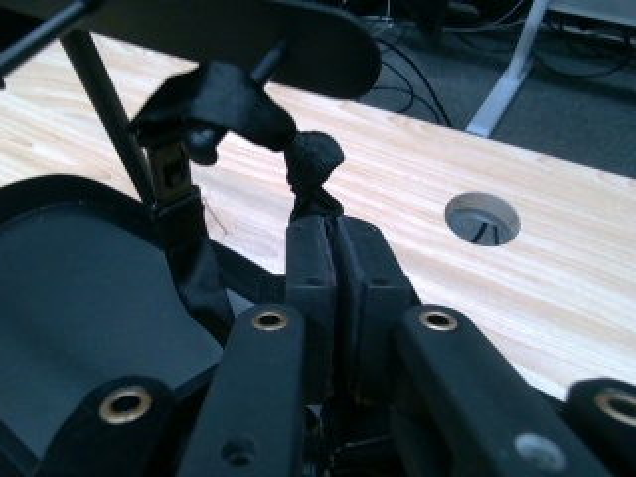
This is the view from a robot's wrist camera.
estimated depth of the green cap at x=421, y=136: can't see any green cap
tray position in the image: x=22, y=289
